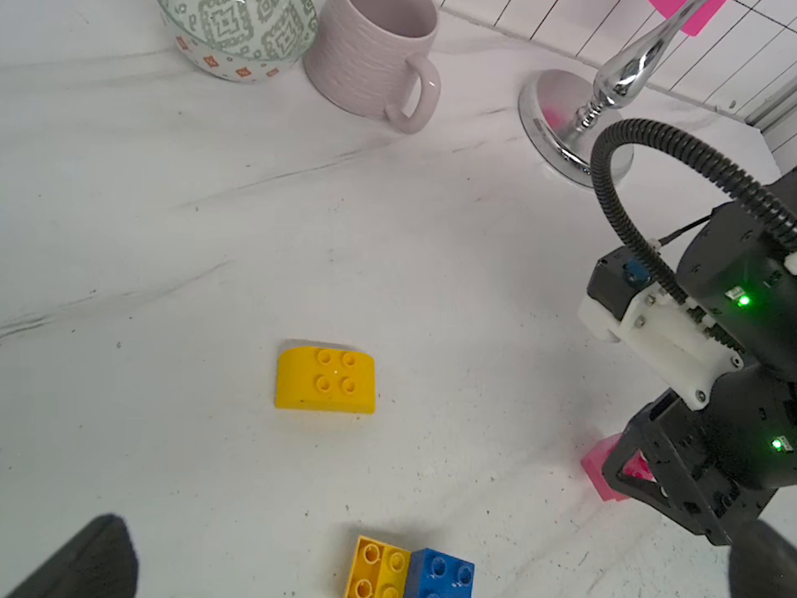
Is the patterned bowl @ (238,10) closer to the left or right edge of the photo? Left.
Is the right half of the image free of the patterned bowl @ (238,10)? Yes.
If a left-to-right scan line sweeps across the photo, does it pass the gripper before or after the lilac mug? After.
